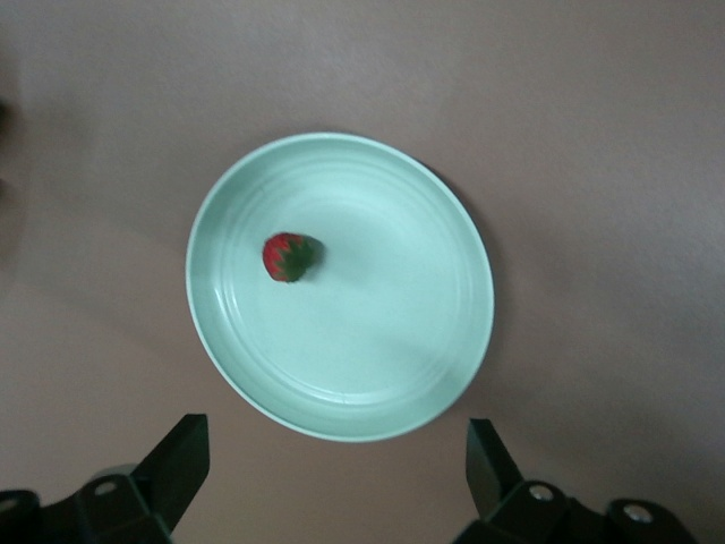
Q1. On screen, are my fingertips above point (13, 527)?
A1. Yes.

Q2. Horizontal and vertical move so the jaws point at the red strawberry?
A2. Left by 3.7 cm, up by 6.7 cm.

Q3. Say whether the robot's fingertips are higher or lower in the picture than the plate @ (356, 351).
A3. Lower.

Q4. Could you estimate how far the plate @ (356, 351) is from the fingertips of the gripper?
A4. About 13.8 cm.

